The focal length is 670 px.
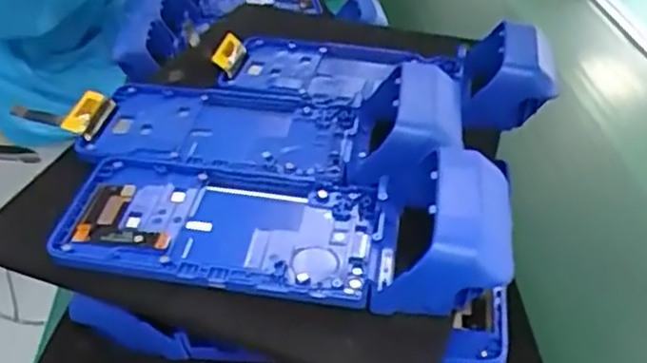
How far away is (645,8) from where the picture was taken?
4.966ft

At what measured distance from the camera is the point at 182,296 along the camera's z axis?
1.065 ft

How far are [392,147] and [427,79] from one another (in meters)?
0.062

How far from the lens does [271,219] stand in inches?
14.22

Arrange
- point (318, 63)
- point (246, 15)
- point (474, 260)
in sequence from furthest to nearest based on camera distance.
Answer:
1. point (246, 15)
2. point (318, 63)
3. point (474, 260)

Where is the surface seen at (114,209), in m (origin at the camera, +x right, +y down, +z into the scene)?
(-0.112, 0.015, 0.357)

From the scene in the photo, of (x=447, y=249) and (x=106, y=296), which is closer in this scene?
(x=447, y=249)

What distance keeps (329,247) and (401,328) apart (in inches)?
2.18

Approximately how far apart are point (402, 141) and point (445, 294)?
93 millimetres

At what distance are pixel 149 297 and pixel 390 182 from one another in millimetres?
141

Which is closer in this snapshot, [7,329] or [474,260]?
[474,260]

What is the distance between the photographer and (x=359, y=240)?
13.90 inches

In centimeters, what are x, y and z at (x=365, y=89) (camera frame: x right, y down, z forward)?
(2.9, -6.2, 45.0)

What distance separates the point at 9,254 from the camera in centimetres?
33.9

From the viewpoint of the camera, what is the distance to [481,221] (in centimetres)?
30.8

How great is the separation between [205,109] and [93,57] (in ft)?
2.093

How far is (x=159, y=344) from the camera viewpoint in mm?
353

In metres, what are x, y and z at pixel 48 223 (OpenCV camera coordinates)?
(-0.143, 0.022, 0.346)

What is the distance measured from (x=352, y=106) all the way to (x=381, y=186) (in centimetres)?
8.4

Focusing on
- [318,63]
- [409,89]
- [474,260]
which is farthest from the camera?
[318,63]

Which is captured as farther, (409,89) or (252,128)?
(252,128)

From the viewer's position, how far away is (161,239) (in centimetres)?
34.4

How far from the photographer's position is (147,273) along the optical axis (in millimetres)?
330
